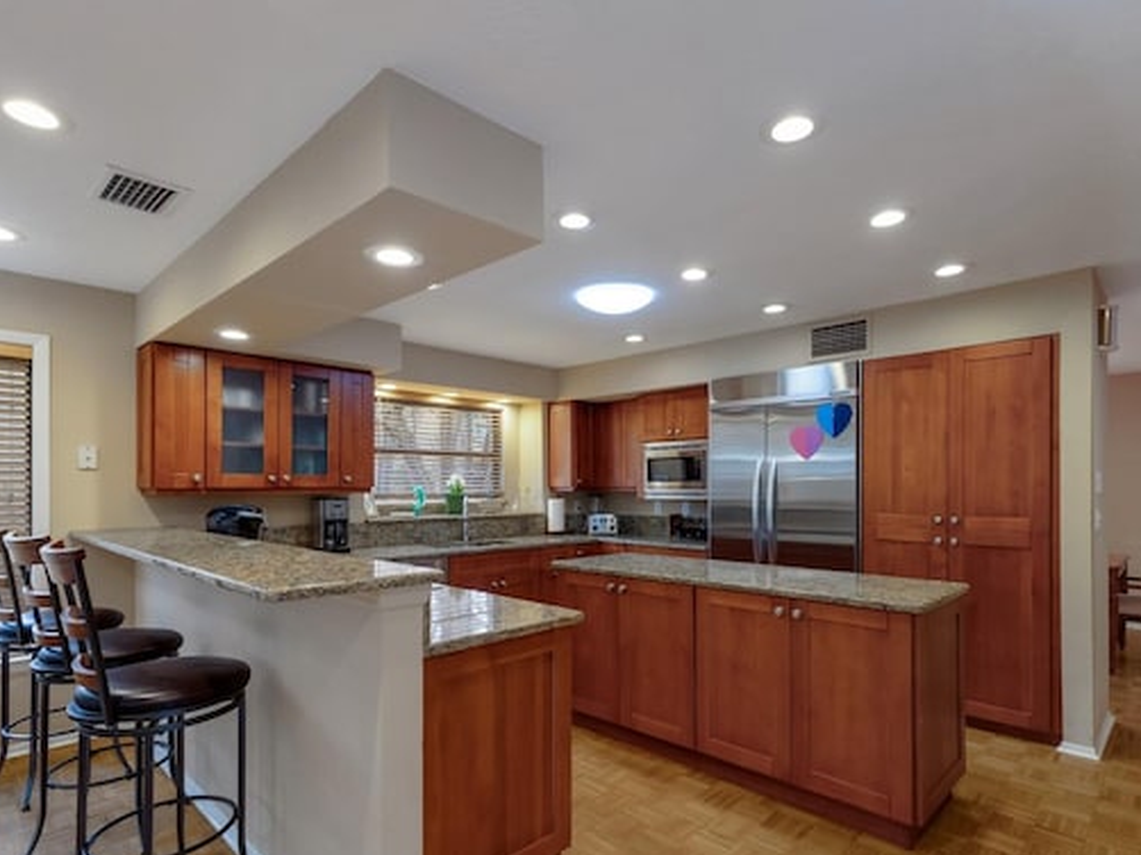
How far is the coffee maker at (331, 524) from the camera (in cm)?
423.0
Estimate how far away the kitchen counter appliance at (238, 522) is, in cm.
356.4
